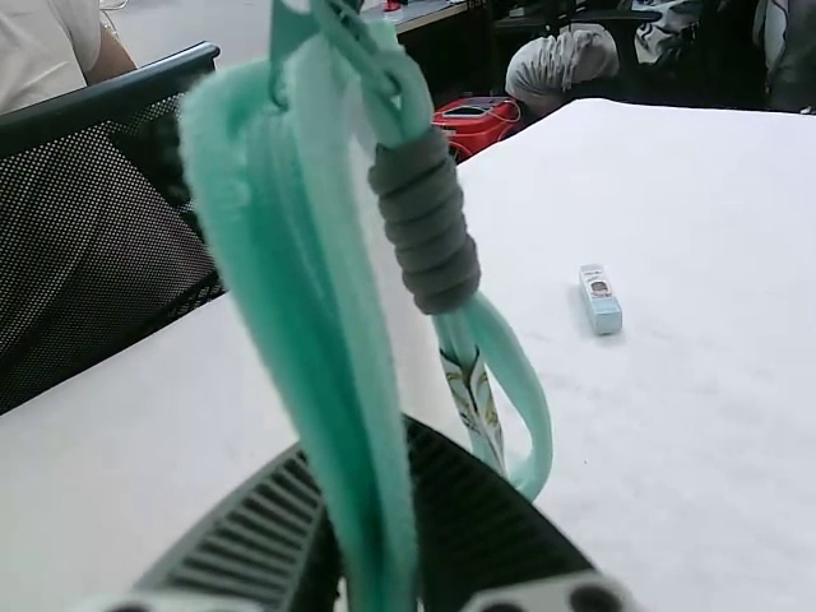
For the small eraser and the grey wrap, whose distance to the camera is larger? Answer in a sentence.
It would be the small eraser.
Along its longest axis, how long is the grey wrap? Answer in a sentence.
That's around 3.5 centimetres.
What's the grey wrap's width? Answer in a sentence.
My estimate is 1.5 centimetres.
